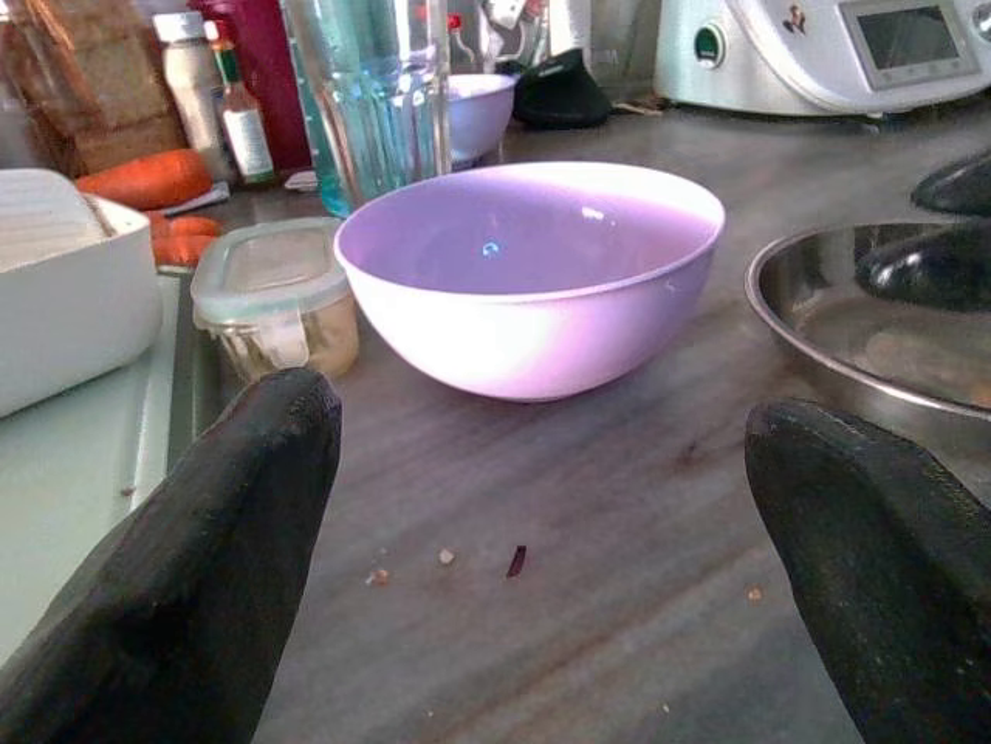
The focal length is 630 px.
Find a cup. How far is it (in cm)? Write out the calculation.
Position in the image: (373, 55)
Edge pixels: (316, 104), (445, 97)
Span in the image = √((445 − 316)² + (104 − 97)²) = 129 px
Actual span ≈ 7.0 cm
Depth = focal length × actual span ÷ span in the image = 630 × 7.0 ÷ 129 = 34.2 cm
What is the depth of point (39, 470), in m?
0.199
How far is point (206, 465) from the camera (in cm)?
6.8
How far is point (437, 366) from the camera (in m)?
0.207
